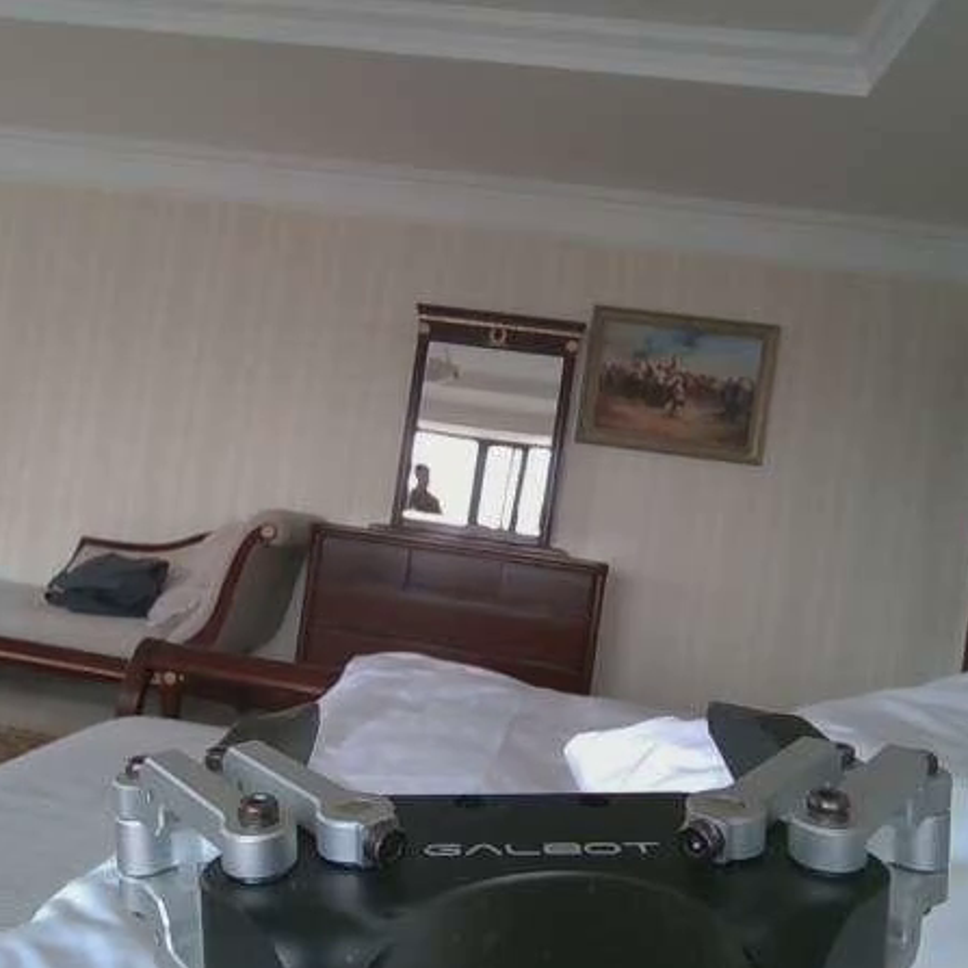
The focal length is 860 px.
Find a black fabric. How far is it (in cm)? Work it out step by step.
Pixel: (111, 583)
Edges: (53, 579), (161, 589)
Span in the image = sqrt((161 - 53)**2 + (589 - 579)**2) = 108 px
Actual span ~ 43.2 cm
Distance = focal length * actual span / span in the image = 860 * 43.2 / 108 = 344.0 cm
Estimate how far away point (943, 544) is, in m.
3.602
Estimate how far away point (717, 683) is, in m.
3.669
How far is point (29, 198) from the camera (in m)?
3.997
